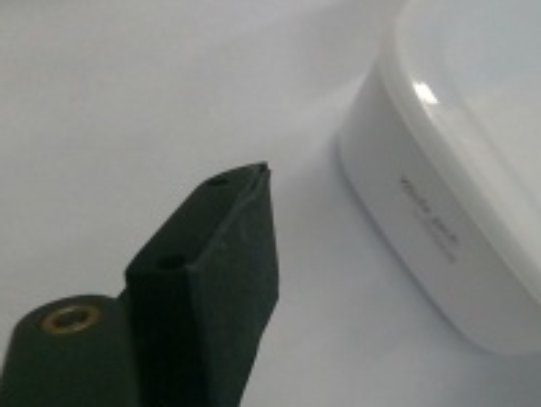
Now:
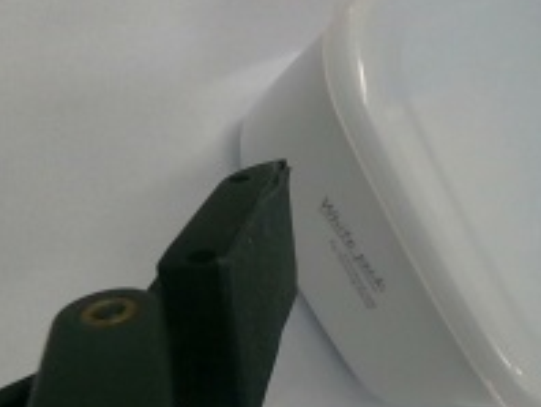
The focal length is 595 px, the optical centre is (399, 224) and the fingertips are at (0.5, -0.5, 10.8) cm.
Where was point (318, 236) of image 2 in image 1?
[400, 206]
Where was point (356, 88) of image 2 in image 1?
[410, 87]
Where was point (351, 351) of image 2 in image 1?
[446, 304]
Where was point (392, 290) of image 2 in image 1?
[466, 246]
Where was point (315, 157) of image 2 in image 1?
[390, 144]
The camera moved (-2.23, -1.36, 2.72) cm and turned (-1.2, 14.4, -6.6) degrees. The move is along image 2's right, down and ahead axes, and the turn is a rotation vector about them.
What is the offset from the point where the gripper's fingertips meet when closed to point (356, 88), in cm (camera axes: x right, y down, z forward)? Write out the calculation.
Match in image 1: (410, 87)
Lens distortion: small
Without the rotation = (410, 87) rotated by (1.2, -14.4, 6.6) degrees = (275, 64)
Shift in x = 275 − 356 = -81 px
Pixels from centre = 275 − 399 = -124 px
Depth = (focal length × move right − pixels from centre × move ahead) / shift = (595 × (-2.23) − (-124) × 2.72) / (-81) = (-1326.85 − (-337.28)) / (-81) = -989.57 / (-81) = 12.2 cm
Right of the camera = (x − centre x) × depth / focal length = (356 − 399) × 12.2 / 595 = -0.9 cm
Down from the camera = (y − centre y) × depth / focal length = (88 − 224) × 12.2 / 595 = -2.8 cm
From the fingertips = (right, down, depth) − fingertips = (-0.9, -2.8, 12.2) − (0.5, -0.5, 10.8) = (-1.4, -2.3, 1.4) cm
Between the fingers? no
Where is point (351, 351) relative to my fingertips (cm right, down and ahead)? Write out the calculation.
Match in image 1: (446, 304)
Lens distortion: small
Without the rotation = (446, 304) rotated by (1.2, -14.4, 6.6) degrees = (287, 289)
Shift in x = 287 − 351 = -64 px
Pixels from centre = 287 − 399 = -112 px
Depth = (focal length × move right − pixels from centre × move ahead) / shift = (595 × (-2.23) − (-112) × 2.72) / (-64) = (-1326.85 − (-304.64)) / (-64) = -1022.21 / (-64) = 16.0 cm
Right of the camera = (x − centre x) × depth / focal length = (351 − 399) × 16.0 / 595 = -1.3 cm
Down from the camera = (y − centre y) × depth / focal length = (351 − 224) × 16.0 / 595 = 3.4 cm
From the fingertips = (right, down, depth) − fingertips = (-1.3, 3.4, 16.0) − (0.5, -0.5, 10.8) = (-1.8, 3.9, 5.2) cm
Between the fingers? no
